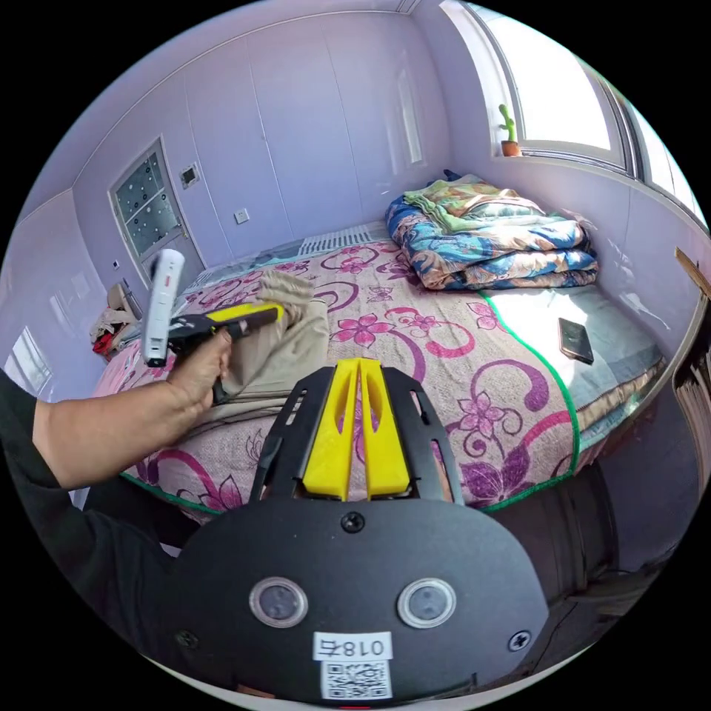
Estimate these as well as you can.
Now determine: the spot at (424,236) or the spot at (282,226), which is farther from the camera?
The spot at (282,226)
Work out which of the spot at (349,249) and the spot at (214,472) is closer to the camera.
The spot at (214,472)
what is distance between the spot at (255,438) and the spot at (459,426)
Measure in cm.
32.1 centimetres
